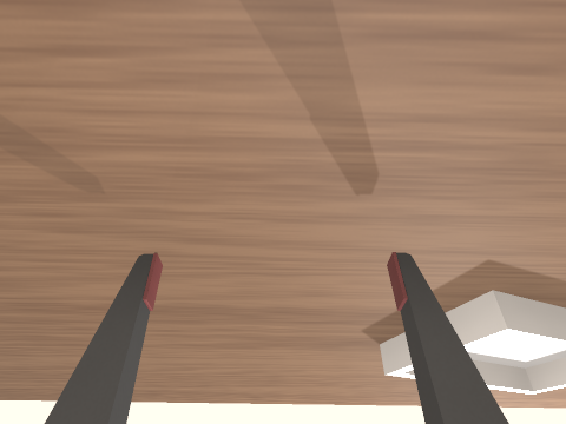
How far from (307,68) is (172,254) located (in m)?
0.090

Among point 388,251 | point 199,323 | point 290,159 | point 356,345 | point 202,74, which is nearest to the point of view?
point 202,74

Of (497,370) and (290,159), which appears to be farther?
(497,370)

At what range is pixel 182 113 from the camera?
0.087 metres

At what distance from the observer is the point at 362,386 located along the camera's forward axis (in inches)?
12.20

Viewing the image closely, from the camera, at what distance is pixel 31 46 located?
73 mm

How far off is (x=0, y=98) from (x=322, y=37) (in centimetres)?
7.4

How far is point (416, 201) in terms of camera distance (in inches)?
4.53

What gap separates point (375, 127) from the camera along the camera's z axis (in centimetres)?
9.2

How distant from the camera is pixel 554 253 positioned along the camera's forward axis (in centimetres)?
14.0

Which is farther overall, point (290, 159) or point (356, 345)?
point (356, 345)

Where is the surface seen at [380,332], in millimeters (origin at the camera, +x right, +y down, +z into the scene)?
(54, 67, 207)

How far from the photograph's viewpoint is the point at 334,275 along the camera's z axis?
0.500 ft

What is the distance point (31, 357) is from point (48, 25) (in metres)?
0.252

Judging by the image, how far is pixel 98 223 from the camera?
0.122 m

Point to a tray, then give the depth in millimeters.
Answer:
(531, 358), 236 millimeters

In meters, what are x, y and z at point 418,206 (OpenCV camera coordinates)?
(0.042, -0.002, 0.117)

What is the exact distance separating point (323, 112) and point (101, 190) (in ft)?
0.227
